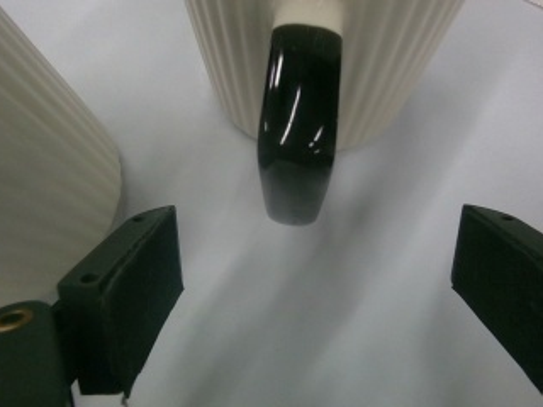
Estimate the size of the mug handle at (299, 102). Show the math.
True span ≈ 4.7 cm
Opposite edges: (290, 222), (306, 23)
Apparent span = √((306 − 290)² + (222 − 23)²) = 200 px
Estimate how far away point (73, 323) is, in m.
0.063
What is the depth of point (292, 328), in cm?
13.0
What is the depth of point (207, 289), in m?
0.134
